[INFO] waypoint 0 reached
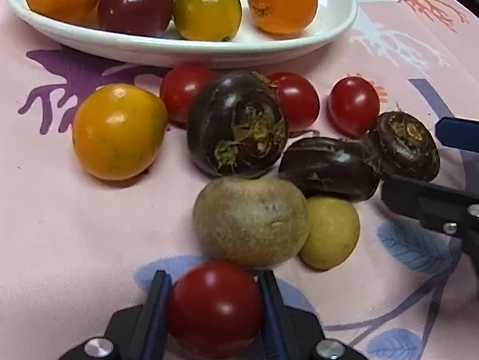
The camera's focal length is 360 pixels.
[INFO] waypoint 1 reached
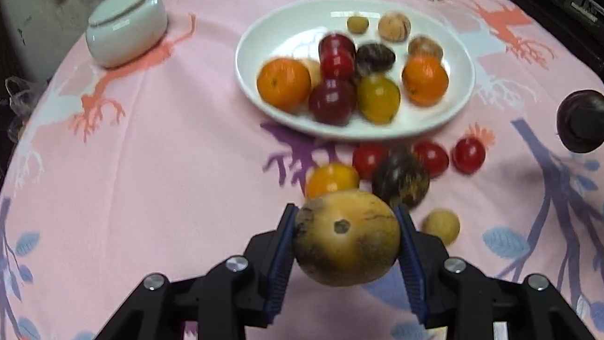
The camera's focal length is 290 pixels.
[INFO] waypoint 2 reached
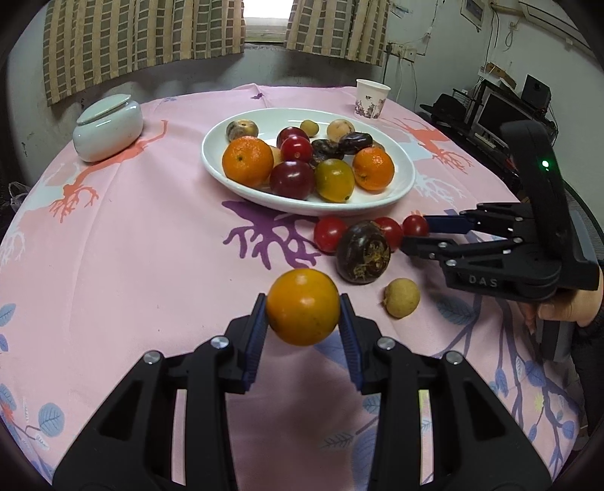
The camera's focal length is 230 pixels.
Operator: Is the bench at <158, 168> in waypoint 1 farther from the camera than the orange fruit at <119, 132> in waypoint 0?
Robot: yes
